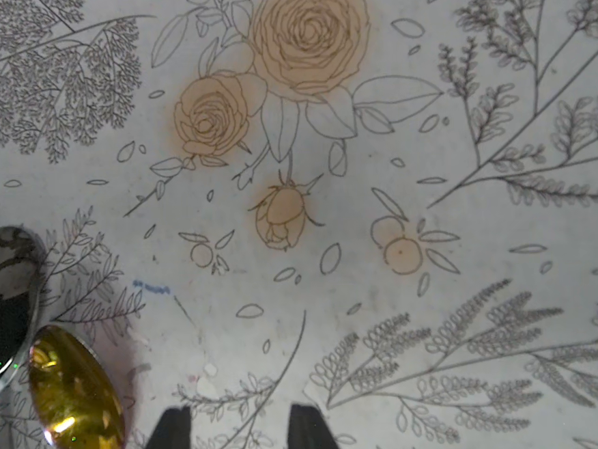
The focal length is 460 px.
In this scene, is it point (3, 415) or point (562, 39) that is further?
point (3, 415)

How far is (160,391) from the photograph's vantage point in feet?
0.511

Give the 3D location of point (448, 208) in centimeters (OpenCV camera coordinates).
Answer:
(4.3, -0.5, 14.2)

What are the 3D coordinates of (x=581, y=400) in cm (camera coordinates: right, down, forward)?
(7.4, 4.3, 14.0)

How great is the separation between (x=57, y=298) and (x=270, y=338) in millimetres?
79

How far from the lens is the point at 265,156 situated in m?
0.149

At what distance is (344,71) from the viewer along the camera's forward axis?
0.144 meters

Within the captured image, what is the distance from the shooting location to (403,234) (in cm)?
14.4

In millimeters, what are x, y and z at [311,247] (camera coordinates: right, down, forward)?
(3, 6, 148)

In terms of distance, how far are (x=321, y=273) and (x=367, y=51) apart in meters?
0.066

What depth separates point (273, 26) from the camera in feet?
0.482

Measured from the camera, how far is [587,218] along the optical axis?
0.451 ft

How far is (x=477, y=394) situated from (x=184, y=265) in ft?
0.308

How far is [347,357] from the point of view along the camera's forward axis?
147mm

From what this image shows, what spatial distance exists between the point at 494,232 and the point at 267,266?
67mm

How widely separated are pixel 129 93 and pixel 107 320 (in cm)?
7.5

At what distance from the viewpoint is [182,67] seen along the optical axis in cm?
15.1

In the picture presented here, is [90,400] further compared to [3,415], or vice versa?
[3,415]

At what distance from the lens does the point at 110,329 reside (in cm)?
15.8

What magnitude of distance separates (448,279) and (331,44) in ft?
0.247

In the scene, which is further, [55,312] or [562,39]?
[55,312]
